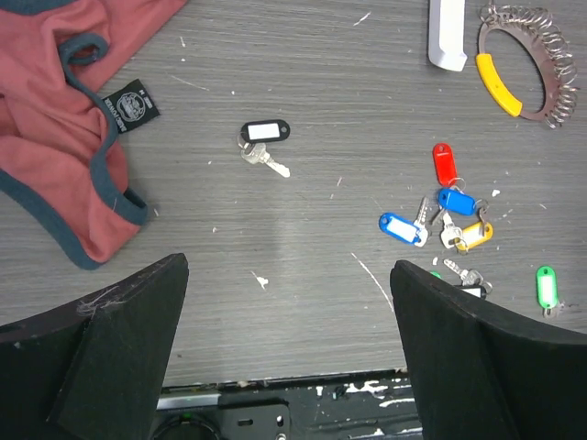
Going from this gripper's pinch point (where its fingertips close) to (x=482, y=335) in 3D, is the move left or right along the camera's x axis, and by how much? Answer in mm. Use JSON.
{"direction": "right", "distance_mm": 44}

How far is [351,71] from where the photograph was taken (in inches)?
14.64

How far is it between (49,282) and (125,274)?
6.5 centimetres

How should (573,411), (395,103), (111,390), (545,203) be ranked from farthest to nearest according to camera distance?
1. (545,203)
2. (395,103)
3. (111,390)
4. (573,411)

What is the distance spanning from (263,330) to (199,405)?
0.09 metres

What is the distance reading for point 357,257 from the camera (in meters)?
0.37

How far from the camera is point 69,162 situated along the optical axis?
0.976ft

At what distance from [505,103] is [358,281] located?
261 millimetres

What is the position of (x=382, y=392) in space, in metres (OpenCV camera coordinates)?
(0.095, 0.182, 0.379)

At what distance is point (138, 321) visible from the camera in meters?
0.10

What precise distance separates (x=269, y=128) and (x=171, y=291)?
0.25 meters

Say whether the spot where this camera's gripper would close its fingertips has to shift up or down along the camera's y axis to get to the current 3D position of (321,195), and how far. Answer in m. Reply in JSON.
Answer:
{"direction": "up", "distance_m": 0.043}

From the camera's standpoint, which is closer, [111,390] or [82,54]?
[111,390]

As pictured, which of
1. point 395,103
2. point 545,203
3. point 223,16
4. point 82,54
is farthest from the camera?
point 545,203

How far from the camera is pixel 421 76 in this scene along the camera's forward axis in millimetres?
386

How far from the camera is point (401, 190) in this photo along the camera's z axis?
382 millimetres

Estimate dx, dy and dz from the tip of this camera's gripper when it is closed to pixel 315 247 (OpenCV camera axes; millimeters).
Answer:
(24, 10, 217)

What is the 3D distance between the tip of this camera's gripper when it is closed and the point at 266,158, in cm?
22.3

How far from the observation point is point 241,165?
0.35 m

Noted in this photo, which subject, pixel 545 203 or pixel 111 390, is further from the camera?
pixel 545 203

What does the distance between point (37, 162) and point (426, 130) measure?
36.9 centimetres

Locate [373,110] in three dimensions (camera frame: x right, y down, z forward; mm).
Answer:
(84, -117, 376)

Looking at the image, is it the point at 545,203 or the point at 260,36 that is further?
the point at 545,203

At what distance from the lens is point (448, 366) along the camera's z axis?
0.309ft

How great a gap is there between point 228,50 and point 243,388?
13.19 inches

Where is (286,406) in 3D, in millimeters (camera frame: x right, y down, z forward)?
(-7, 185, 357)

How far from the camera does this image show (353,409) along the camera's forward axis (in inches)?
14.70
